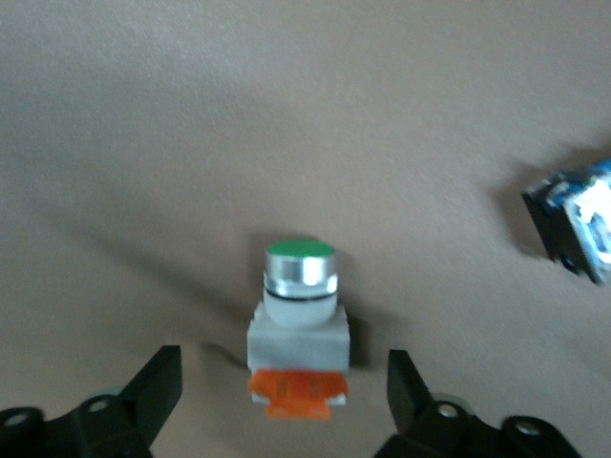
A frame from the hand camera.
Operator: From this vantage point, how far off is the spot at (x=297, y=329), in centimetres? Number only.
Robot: 12.7
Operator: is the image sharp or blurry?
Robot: a bit blurry
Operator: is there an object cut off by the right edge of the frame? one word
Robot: yes
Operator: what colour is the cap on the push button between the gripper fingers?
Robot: green
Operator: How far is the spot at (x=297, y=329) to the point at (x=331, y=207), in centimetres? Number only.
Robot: 4.8
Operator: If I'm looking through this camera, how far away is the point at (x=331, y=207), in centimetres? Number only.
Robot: 14.4
